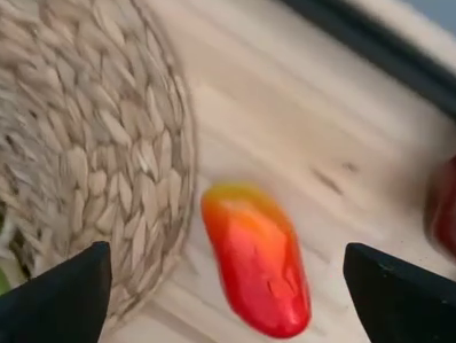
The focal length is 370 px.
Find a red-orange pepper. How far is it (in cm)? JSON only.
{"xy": [257, 259], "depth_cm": 24.5}
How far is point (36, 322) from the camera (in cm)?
6.5
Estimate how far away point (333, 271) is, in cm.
29.3
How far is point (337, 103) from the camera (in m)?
0.266
